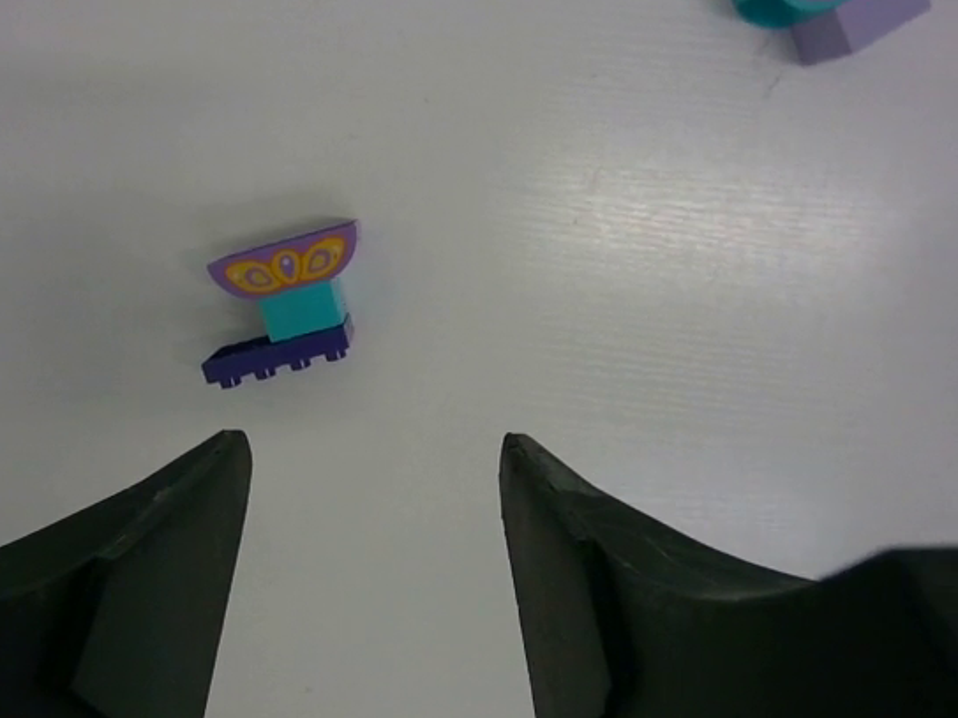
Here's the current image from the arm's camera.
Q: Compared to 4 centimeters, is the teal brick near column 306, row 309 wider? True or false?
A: false
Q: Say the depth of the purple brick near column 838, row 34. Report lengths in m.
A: Roughly 0.26 meters.
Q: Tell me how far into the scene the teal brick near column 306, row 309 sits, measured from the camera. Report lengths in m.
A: 0.28 meters, roughly.
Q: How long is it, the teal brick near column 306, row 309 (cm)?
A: Approximately 3 centimeters.
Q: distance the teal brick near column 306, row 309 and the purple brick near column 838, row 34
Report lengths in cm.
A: roughly 23 centimeters
